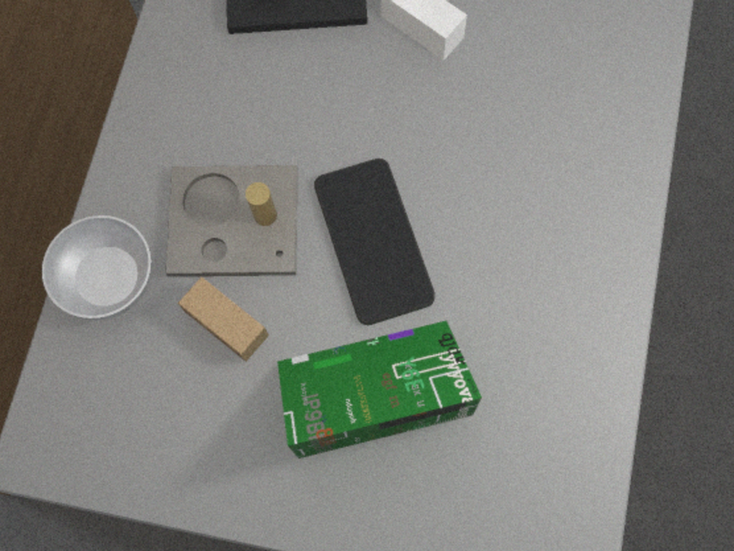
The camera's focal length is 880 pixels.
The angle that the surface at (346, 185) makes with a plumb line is 90°.
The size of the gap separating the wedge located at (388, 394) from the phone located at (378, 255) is 1.2cm.
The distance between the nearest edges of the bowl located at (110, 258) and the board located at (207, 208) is 1.3cm.
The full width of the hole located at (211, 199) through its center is 5.3cm.
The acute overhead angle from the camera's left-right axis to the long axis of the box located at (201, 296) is 39°.
